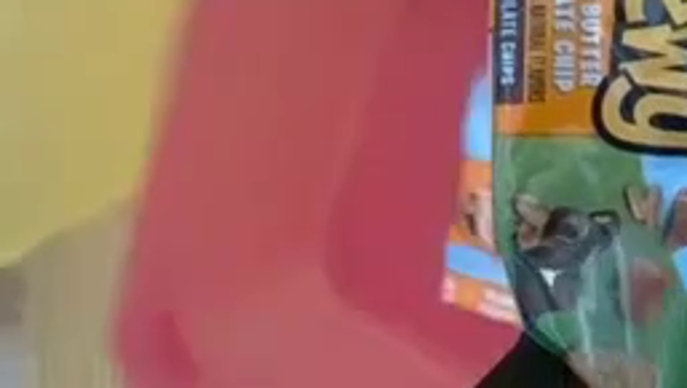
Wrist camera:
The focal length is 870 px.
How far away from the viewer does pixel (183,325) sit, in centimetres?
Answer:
23.7 cm
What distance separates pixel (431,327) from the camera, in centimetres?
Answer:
25.1 cm
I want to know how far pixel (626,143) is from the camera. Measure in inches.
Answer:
3.0 in
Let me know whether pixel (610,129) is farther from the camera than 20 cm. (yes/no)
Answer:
no
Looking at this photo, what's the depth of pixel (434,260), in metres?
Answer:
0.245 m
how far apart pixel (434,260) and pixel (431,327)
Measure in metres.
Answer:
0.021 m
